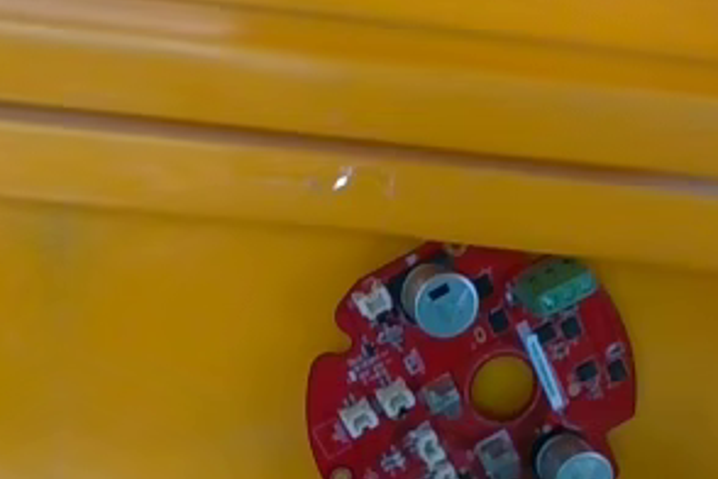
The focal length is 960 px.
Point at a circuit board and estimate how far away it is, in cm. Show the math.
Location: (404, 431)
Edges: (308, 383), (621, 423)
Size in the image = sqrt((621 - 308)**2 + (423 - 383)**2) = 316 px
Actual size ~ 8.9 cm
Distance = focal length * actual size / size in the image = 960 * 8.9 / 316 = 27.0 cm
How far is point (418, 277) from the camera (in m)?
0.236
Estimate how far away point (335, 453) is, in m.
0.255
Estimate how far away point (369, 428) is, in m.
0.248
